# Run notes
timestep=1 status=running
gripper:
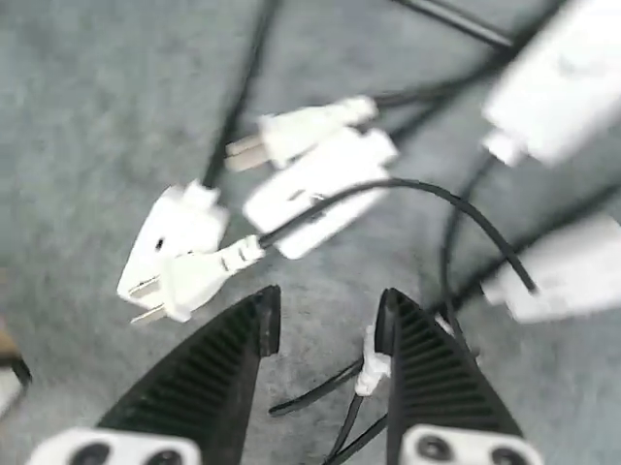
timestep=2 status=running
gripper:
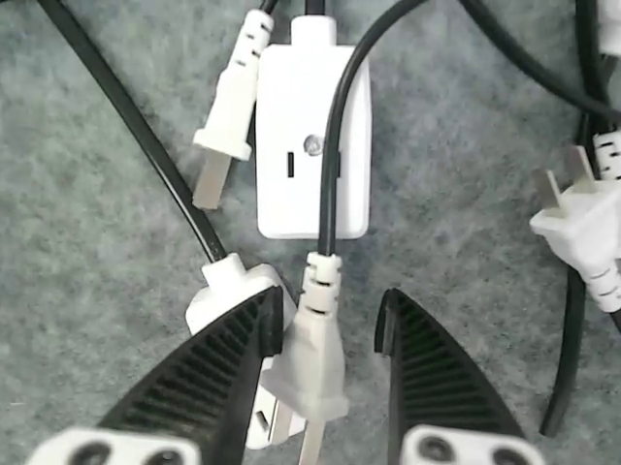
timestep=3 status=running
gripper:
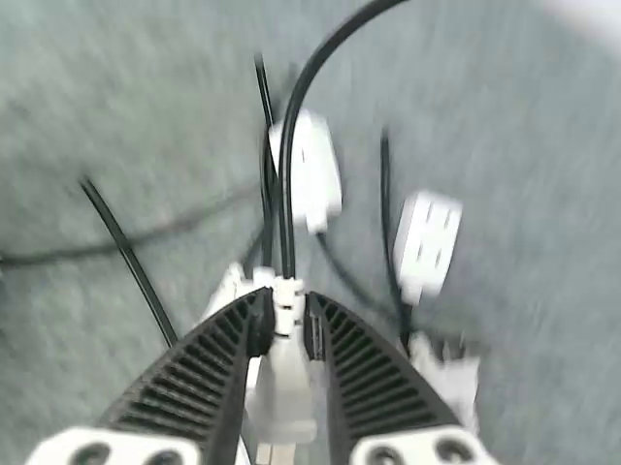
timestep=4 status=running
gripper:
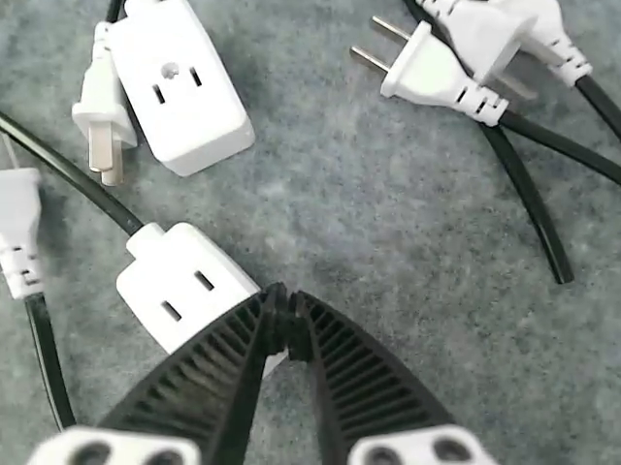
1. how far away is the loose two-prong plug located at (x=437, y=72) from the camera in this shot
Roughly 0.138 m from the viewpoint.
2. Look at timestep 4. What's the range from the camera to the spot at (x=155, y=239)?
Around 0.129 m.
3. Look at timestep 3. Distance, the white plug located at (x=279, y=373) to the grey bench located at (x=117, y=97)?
Close to 0.193 m.
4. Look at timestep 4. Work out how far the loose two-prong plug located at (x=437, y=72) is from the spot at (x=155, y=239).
0.100 m or so.
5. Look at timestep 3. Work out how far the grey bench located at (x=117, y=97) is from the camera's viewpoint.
Depth: 0.242 m.
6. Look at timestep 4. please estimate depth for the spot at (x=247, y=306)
0.113 m.
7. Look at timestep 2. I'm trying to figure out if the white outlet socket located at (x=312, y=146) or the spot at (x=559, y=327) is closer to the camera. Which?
It looks like the white outlet socket located at (x=312, y=146) is nearer.
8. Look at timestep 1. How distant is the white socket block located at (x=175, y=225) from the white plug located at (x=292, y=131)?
It comes to 0.058 m.
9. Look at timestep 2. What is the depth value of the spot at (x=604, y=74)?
The depth is 0.128 m.
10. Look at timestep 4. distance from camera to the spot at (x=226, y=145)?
Maybe 0.133 m.
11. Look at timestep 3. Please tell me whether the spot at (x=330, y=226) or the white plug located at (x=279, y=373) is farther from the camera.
The spot at (x=330, y=226) lies farther out.
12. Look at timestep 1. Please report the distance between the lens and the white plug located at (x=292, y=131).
0.149 m or so.
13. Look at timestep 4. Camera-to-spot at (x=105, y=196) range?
About 0.139 m.
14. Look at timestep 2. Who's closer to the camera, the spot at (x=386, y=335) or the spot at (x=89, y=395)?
That's the spot at (x=386, y=335).
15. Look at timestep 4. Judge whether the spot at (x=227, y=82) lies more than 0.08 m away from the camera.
Yep.
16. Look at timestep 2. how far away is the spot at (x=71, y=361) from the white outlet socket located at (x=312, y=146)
I'd say 0.104 m.
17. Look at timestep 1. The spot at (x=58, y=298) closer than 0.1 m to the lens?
Nope.
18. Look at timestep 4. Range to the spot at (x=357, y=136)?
It's about 0.146 m away.
